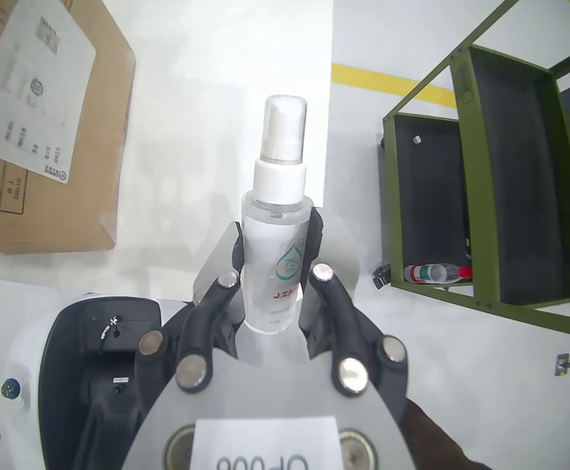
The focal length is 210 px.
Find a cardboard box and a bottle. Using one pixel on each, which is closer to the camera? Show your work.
Cardboard box: at (44, 214), depth ≈ 14.9 cm
Bottle: at (276, 209), depth ≈ 10.7 cm
Compare the depths: 10.7 < 14.9
Answer: bottle
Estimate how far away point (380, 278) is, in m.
0.82
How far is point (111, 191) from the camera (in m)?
0.23
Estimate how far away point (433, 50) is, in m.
1.04
